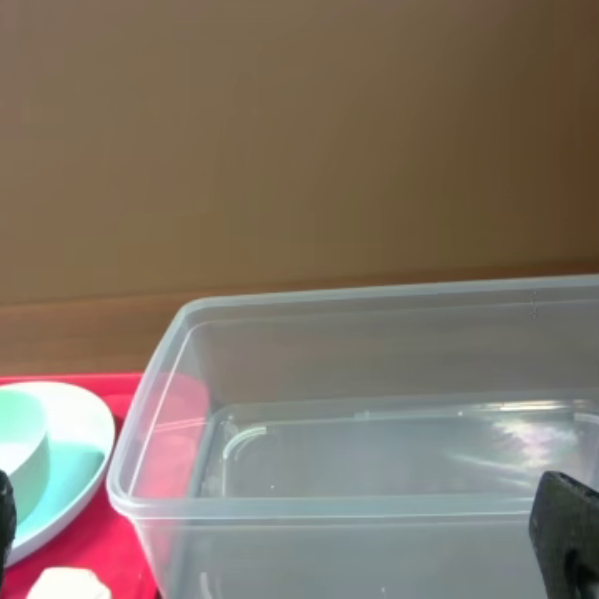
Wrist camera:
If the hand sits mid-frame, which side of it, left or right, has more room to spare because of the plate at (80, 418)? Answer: Right
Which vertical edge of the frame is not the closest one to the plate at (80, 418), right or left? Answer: Right
